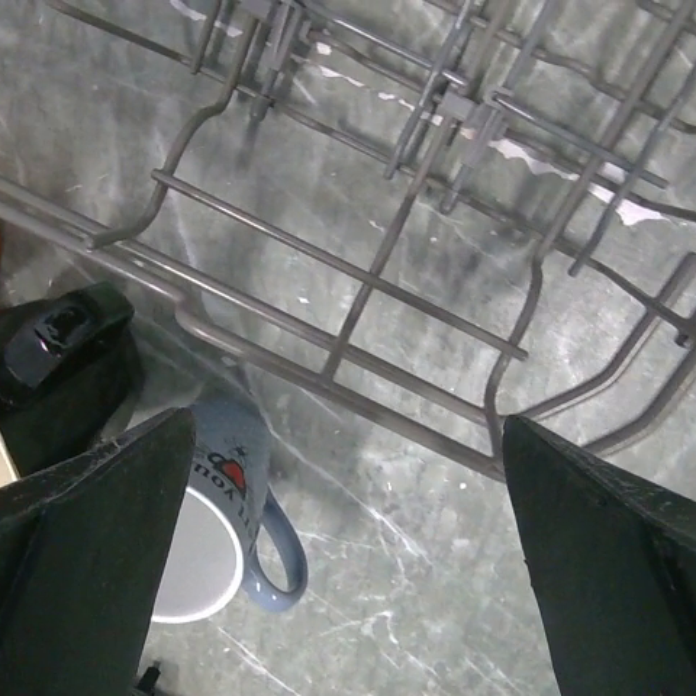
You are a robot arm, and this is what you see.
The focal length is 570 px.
**Question:** To centre the dish rack at pixel [463, 94] by extending the frame, which side should I extend, left or right?
**Answer:** right

**Question:** Suppose the picture is rotated 360 degrees. Which side of the gripper would the light grey mug at pixel [228, 500] then be on, left or right?
**Answer:** left

